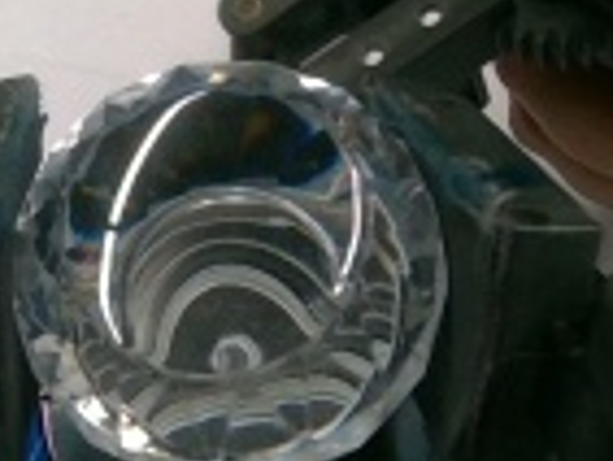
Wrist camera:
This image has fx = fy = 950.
[INFO] less depth (the surface at column 206, row 337 vs the surface at column 363, row 58): The surface at column 206, row 337.
[INFO] the surface at column 10, row 424 depth estimate: 0.084 m.
[INFO] depth of the surface at column 549, row 241: 0.083 m.
[INFO] the surface at column 10, row 424 distance from the surface at column 571, row 228: 0.052 m.
[INFO] the surface at column 484, row 410 depth estimate: 0.089 m.
[INFO] the surface at column 571, row 228 depth: 0.083 m.
[INFO] the surface at column 267, row 393 ↔ the surface at column 484, row 410 distance: 0.020 m.
